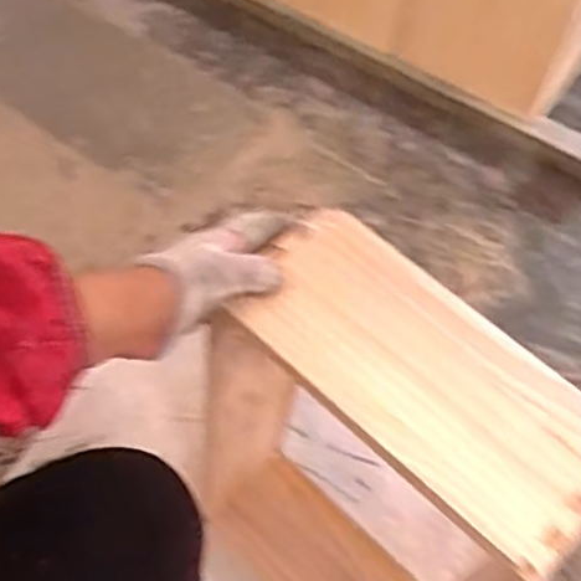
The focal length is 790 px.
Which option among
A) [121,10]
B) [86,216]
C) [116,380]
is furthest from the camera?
[121,10]

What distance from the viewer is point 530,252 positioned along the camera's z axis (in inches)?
45.62

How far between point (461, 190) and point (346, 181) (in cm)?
17.7

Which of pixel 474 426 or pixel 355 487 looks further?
pixel 355 487

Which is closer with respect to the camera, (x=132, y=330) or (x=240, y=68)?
(x=132, y=330)

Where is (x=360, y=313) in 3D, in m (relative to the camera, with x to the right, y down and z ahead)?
(0.046, 0.015, 0.519)

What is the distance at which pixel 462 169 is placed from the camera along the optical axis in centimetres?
124.2

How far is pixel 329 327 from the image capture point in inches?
20.01

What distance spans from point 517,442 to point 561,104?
2.877 feet

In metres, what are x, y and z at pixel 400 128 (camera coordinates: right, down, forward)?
(0.182, -0.268, 1.313)

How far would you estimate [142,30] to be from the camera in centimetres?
143.0

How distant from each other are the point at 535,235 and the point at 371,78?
367 mm

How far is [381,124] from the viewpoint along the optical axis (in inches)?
51.90

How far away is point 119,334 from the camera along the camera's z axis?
1.520 feet

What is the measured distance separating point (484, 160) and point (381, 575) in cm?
65.8

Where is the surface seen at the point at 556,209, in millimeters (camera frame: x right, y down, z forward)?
(391, -119, 1162)

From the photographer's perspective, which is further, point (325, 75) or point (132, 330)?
point (325, 75)

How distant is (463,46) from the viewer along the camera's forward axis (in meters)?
1.123

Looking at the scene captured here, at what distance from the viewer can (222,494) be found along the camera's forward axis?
0.864 metres

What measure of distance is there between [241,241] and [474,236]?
71.9 cm

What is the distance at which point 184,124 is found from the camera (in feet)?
4.326

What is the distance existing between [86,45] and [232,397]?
0.965 meters

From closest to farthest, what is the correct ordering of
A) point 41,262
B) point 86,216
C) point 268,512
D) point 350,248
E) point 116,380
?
point 41,262
point 350,248
point 268,512
point 116,380
point 86,216
